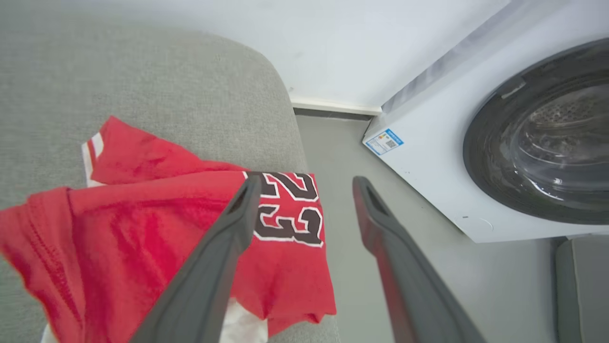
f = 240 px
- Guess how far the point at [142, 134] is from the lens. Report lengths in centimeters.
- Approximately 19.9 cm
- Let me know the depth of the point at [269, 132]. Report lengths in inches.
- Approximately 11.1 in
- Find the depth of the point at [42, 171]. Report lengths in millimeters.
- Approximately 162 mm
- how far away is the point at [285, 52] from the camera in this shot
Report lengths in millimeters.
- Approximately 476 mm
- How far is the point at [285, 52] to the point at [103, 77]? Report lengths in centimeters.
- Approximately 33.8 cm
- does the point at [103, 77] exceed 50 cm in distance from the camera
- No
